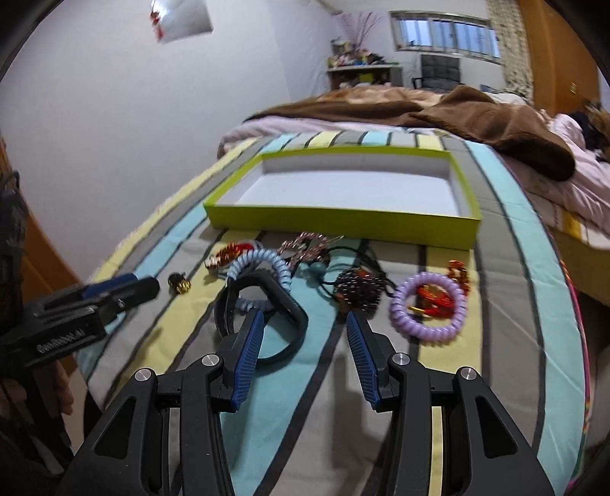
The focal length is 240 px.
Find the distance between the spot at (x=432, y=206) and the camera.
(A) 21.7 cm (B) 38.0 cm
A
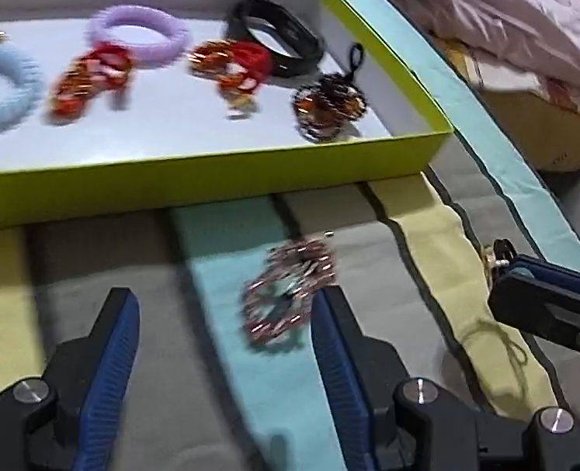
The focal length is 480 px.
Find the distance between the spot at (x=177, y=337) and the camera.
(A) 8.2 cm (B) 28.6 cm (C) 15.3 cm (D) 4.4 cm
C
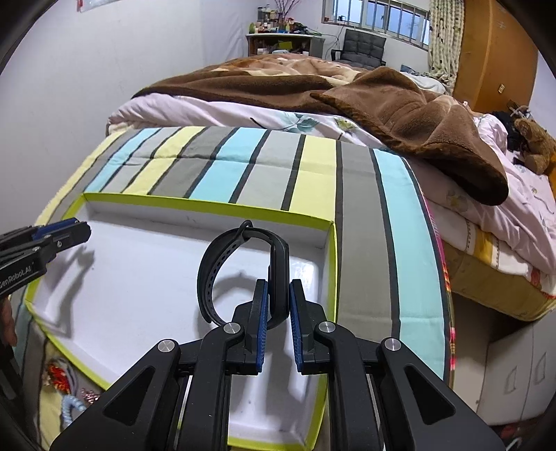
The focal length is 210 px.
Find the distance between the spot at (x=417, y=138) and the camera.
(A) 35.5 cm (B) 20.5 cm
A
